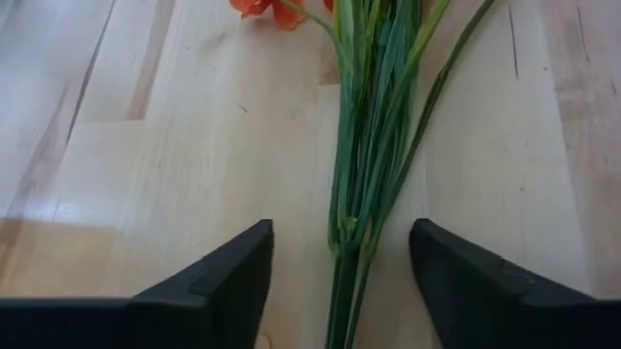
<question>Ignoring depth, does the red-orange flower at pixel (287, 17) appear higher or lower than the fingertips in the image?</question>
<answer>higher</answer>
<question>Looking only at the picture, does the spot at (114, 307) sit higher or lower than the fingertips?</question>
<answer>lower</answer>
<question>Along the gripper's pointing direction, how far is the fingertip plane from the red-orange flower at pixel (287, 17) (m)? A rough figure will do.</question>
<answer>approximately 0.07 meters</answer>
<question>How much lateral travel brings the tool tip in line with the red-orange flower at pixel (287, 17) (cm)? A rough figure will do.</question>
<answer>2 centimeters left</answer>
